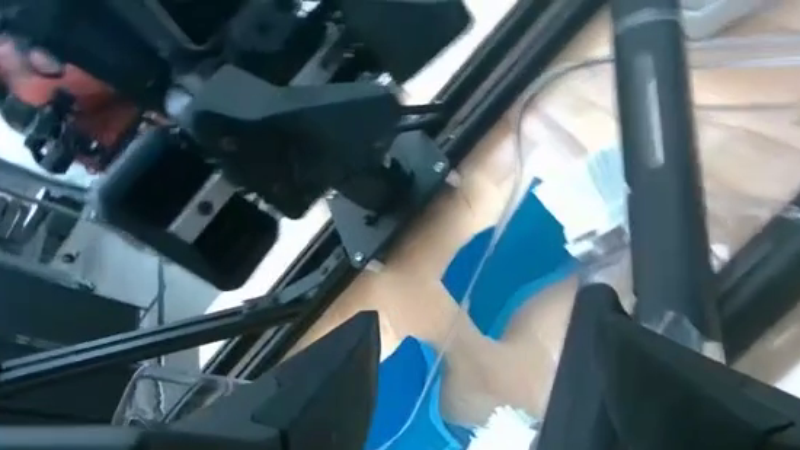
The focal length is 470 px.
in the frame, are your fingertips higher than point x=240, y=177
Nope
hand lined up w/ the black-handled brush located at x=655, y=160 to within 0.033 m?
Nope
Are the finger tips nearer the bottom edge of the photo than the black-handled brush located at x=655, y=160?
Yep
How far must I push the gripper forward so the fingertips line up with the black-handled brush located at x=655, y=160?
9.5 cm
